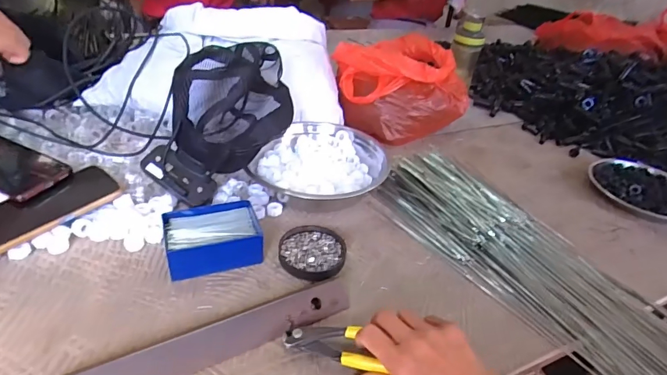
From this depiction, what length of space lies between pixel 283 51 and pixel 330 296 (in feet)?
1.559

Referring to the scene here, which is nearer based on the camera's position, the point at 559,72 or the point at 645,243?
the point at 645,243

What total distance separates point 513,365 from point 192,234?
391mm

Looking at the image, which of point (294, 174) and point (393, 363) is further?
point (294, 174)

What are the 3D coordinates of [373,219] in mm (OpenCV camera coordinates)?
(59, 48, 609)

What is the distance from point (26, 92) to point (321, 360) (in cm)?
70.3

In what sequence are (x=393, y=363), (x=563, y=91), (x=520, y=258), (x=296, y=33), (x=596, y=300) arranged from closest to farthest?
1. (x=393, y=363)
2. (x=596, y=300)
3. (x=520, y=258)
4. (x=296, y=33)
5. (x=563, y=91)

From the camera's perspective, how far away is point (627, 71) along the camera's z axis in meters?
1.063

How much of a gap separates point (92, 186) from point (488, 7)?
6.985ft

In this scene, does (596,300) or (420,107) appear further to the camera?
(420,107)

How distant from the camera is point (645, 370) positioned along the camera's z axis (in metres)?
0.427

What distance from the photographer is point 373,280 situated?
0.509 meters

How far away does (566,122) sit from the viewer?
93.2 cm

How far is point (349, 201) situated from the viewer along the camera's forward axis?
64.3 cm

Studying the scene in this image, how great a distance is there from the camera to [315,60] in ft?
2.549

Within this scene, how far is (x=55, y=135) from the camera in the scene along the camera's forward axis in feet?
2.146

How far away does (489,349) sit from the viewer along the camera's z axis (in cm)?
45.4

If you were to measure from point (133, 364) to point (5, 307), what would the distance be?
174 mm

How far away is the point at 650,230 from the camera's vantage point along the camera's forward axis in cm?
68.2

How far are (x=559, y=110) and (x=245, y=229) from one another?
0.819 m

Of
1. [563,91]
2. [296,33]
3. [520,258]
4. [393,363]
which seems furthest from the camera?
[563,91]

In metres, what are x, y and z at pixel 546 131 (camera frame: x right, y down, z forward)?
(0.479, -0.126, 0.925)

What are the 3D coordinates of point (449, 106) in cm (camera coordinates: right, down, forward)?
(23.0, -16.1, 81.7)
